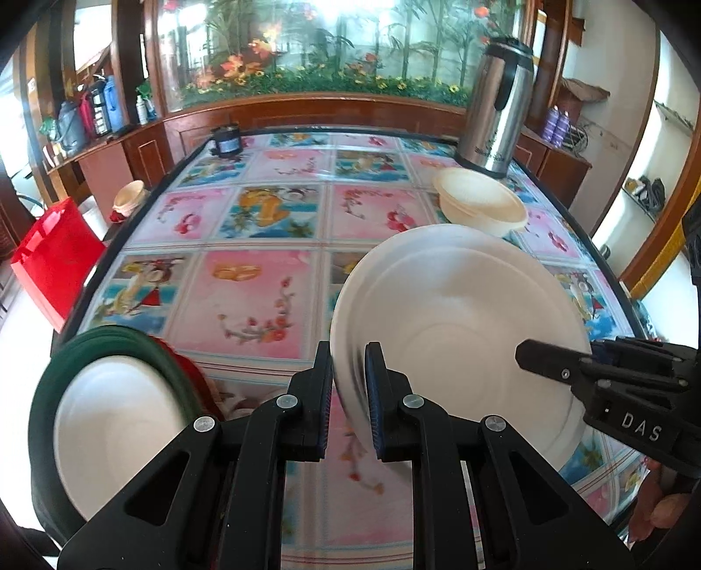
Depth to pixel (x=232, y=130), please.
The range from the camera to pixel (x=232, y=130) is 43 cm.
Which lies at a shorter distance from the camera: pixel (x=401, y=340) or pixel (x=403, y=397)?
The nearer to the camera, of pixel (x=401, y=340) and pixel (x=403, y=397), is pixel (x=403, y=397).
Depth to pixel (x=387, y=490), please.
From where the picture was taken, pixel (x=387, y=490) is about 15 cm away.
